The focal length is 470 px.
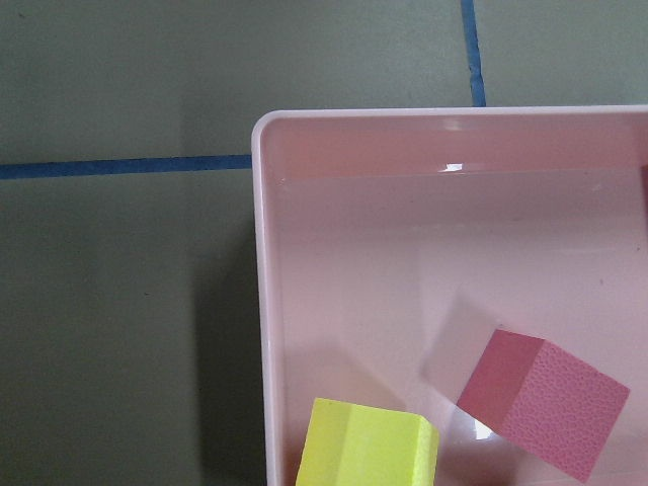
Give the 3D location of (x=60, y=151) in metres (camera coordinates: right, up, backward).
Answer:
(-0.181, 0.065, -0.321)

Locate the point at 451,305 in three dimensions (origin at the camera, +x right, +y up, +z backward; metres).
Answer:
(0.090, -0.042, -0.335)

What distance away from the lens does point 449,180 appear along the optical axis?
34.4cm

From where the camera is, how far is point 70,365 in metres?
0.309

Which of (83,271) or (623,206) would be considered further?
(623,206)

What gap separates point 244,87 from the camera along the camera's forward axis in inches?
13.30

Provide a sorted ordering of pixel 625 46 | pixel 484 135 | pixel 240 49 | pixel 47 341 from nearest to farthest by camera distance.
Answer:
pixel 484 135 → pixel 47 341 → pixel 240 49 → pixel 625 46

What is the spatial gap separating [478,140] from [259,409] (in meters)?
0.223

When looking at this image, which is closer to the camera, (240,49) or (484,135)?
(484,135)

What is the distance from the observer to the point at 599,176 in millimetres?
355

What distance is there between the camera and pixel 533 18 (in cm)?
36.5

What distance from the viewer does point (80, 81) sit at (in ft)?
1.073

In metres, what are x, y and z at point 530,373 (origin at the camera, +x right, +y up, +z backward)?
(0.119, -0.074, -0.273)

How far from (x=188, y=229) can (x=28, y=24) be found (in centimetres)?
18.3

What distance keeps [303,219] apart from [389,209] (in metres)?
0.062

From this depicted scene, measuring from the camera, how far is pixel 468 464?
1.068 feet

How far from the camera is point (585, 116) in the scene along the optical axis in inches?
9.92

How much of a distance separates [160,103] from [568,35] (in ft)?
1.031

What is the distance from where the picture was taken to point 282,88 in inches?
13.40

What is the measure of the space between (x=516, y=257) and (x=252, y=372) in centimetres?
20.5

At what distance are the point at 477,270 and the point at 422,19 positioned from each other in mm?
193

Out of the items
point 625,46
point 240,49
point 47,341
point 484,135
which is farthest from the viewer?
point 625,46
